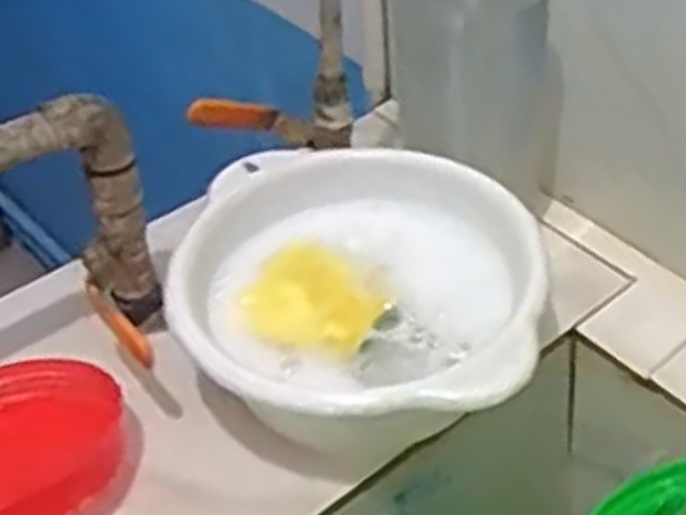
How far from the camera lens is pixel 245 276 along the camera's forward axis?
25.46 inches

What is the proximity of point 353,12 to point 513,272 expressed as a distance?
1.072 ft

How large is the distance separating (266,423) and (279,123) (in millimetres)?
208

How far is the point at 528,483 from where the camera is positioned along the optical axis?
693 millimetres

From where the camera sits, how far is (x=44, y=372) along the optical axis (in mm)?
624

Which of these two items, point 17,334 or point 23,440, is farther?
point 17,334

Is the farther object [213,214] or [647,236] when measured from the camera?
[647,236]

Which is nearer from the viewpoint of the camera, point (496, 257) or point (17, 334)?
point (496, 257)

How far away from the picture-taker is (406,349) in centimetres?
60.4

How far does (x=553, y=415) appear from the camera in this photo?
67.8 centimetres

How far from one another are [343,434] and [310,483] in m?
0.032

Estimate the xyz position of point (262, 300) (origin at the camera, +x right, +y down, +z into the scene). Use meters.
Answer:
(-0.045, 0.024, 0.632)

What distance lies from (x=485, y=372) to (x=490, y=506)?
0.590 ft

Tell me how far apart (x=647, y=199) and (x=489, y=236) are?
0.477 feet

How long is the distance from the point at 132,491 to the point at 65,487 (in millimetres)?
53

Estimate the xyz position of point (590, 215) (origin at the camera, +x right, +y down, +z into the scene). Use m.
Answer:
(0.171, -0.028, 0.731)

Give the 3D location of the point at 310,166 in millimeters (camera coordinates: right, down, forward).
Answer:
(-19, -55, 665)

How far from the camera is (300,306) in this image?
0.625 m

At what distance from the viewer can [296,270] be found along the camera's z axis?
64.2 centimetres

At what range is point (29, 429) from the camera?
0.601 metres

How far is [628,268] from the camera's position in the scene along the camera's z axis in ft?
2.281
